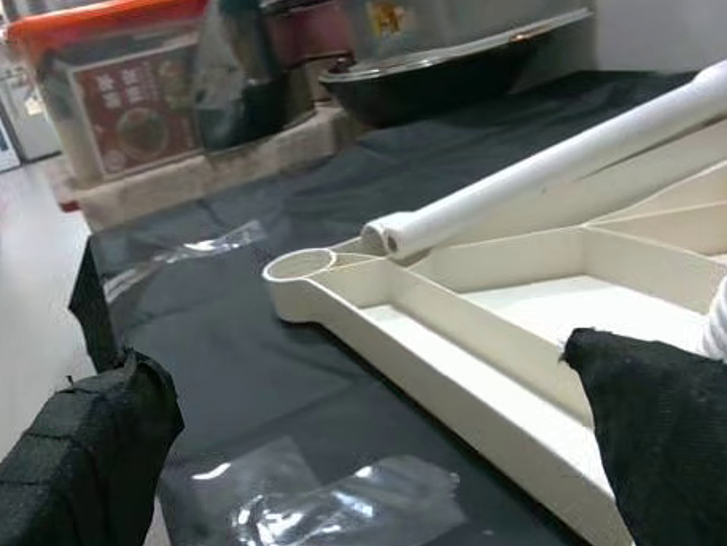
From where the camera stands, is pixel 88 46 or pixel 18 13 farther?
pixel 18 13

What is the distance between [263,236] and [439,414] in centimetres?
36.8

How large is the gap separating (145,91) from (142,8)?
13.1 centimetres

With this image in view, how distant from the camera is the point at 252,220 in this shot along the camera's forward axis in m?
0.71

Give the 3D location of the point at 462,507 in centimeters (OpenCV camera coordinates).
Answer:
(4.3, 10.3, 28.2)

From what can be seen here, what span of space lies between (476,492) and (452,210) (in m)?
0.22

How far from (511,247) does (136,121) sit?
868 mm

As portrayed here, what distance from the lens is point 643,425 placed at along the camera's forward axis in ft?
0.28

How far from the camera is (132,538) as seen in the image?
83 mm

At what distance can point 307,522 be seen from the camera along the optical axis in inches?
11.54

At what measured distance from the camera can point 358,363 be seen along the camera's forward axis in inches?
15.98

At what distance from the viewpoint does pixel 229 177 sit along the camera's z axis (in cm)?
117.2

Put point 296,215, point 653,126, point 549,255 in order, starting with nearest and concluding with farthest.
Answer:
point 549,255 < point 653,126 < point 296,215

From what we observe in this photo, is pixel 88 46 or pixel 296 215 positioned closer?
pixel 296 215

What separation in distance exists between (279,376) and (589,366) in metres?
0.33

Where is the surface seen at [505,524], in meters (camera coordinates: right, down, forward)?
(0.059, 0.106, 0.269)

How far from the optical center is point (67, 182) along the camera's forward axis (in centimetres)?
115.4

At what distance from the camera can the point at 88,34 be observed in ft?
3.43

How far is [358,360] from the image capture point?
0.41 meters

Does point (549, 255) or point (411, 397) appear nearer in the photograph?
point (411, 397)

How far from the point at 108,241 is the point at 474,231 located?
504mm

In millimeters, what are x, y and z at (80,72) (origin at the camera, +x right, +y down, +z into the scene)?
(-465, -329, 1050)

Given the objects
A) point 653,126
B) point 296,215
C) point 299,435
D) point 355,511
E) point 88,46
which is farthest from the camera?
point 88,46
